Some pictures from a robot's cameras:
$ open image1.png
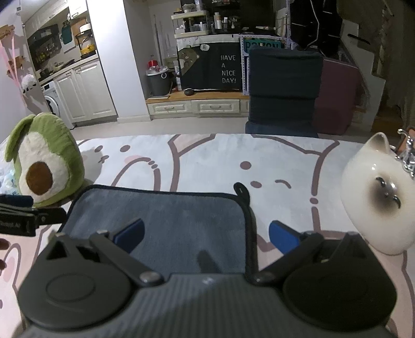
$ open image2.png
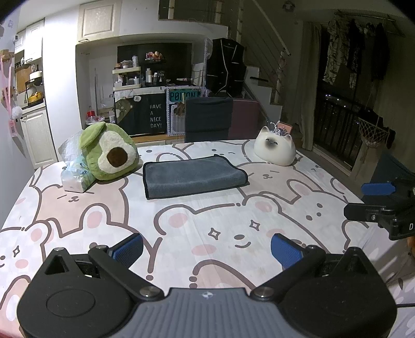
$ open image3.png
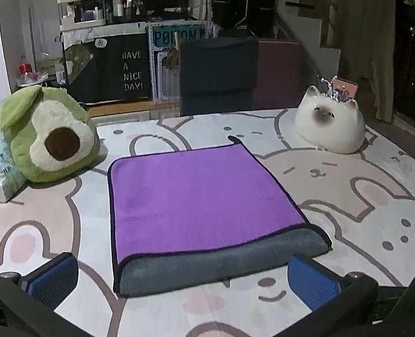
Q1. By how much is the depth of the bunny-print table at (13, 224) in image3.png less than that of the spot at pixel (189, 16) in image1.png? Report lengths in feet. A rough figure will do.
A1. 3 ft

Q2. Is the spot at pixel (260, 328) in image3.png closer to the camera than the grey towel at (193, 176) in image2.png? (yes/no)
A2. Yes

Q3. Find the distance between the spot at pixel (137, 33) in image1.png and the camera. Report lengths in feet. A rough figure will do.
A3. Approx. 5 ft

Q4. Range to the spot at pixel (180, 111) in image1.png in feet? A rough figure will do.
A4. Approx. 6 ft

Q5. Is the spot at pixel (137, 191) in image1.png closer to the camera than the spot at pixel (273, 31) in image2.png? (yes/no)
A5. Yes

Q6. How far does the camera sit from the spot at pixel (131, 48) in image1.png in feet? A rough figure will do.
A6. Approx. 5 ft

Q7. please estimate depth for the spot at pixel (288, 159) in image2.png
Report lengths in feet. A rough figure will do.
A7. Approx. 2 ft

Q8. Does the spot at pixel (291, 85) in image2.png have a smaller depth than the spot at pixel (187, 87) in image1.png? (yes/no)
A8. No

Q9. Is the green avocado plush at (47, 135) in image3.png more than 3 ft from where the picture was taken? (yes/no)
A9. No

